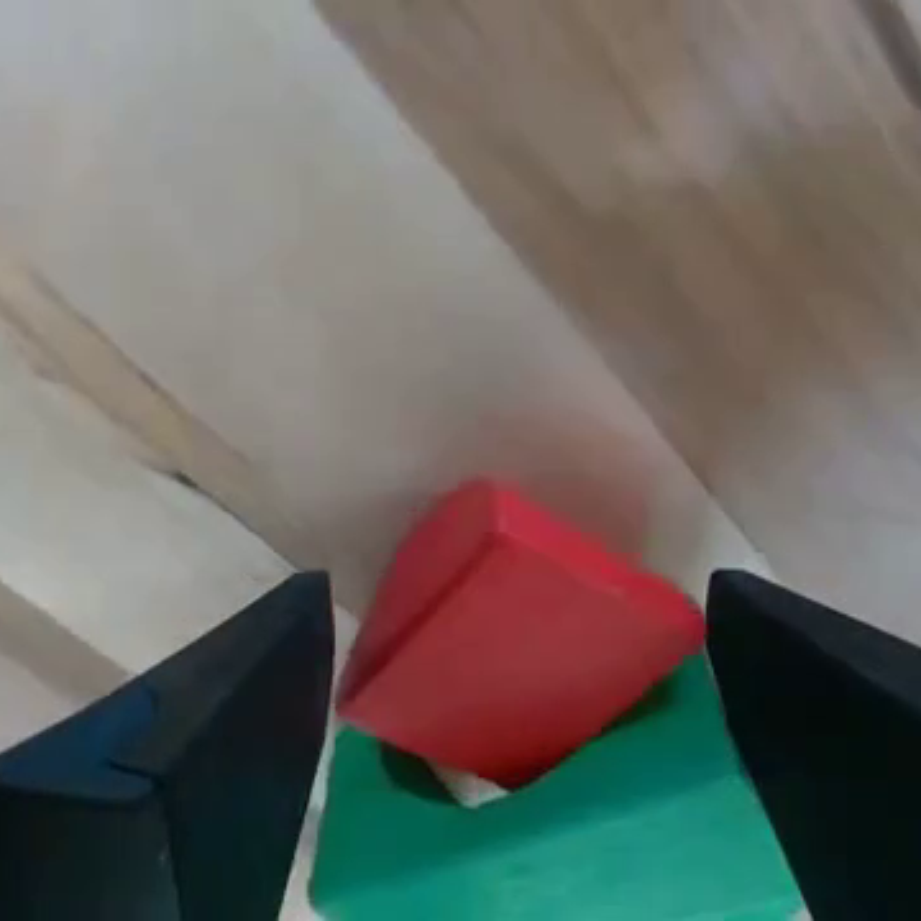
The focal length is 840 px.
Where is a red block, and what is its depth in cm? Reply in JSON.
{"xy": [525, 635], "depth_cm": 9.7}
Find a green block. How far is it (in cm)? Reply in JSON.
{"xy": [633, 840], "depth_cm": 10.0}
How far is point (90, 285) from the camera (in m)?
0.10
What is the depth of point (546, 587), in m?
0.09
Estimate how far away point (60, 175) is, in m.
0.09
